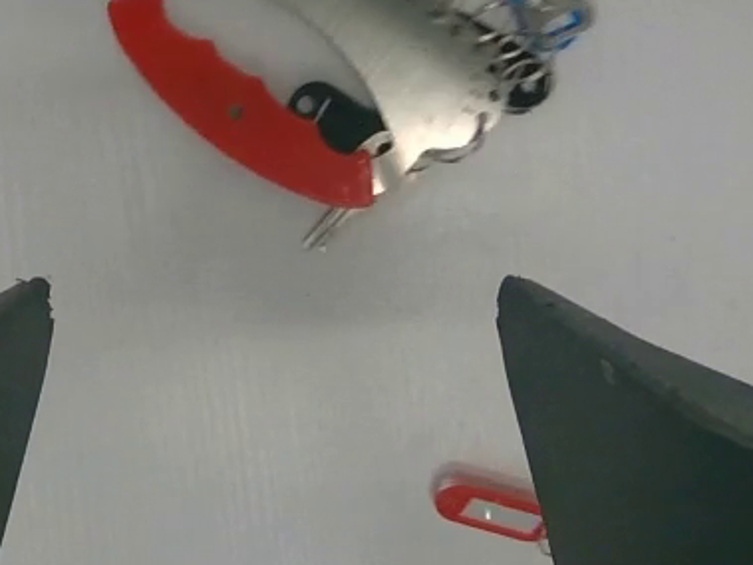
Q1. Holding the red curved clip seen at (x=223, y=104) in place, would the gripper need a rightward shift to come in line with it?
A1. no

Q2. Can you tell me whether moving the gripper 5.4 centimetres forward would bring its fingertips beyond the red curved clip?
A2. no

